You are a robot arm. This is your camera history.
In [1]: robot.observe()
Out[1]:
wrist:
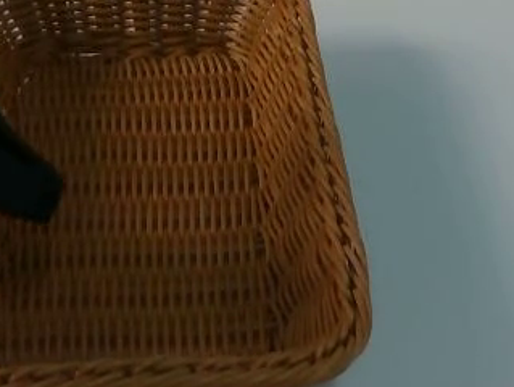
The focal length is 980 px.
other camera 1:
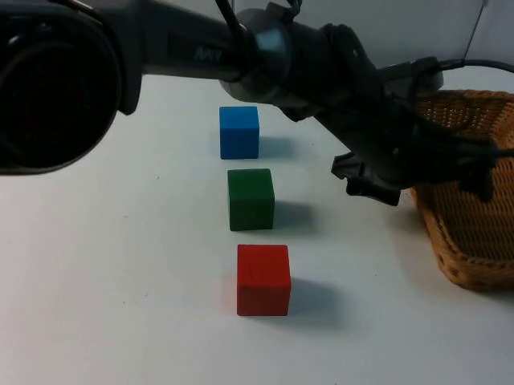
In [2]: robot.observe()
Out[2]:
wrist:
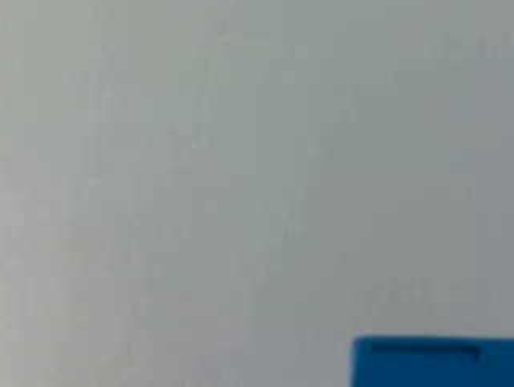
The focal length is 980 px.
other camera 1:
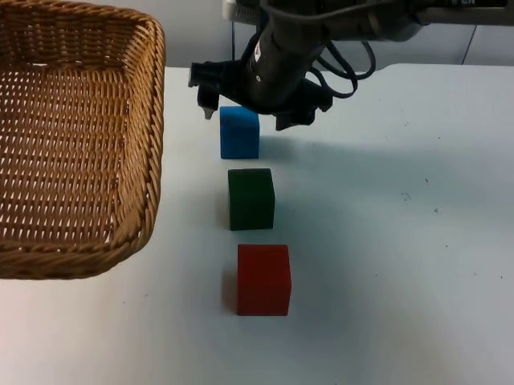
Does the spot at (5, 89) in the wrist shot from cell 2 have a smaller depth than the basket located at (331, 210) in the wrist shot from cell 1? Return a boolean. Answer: true
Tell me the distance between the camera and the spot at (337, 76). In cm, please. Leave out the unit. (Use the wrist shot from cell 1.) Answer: 60
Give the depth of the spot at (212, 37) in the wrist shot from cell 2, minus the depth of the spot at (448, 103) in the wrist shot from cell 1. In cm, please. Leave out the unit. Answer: -39
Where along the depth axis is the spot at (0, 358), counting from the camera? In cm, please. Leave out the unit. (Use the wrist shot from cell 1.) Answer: 44
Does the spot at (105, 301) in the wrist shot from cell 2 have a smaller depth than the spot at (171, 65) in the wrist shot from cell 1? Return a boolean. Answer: true
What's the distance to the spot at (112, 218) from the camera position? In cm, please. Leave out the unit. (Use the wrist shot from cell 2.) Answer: 19
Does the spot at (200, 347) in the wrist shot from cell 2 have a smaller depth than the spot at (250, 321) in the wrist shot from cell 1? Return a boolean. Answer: true
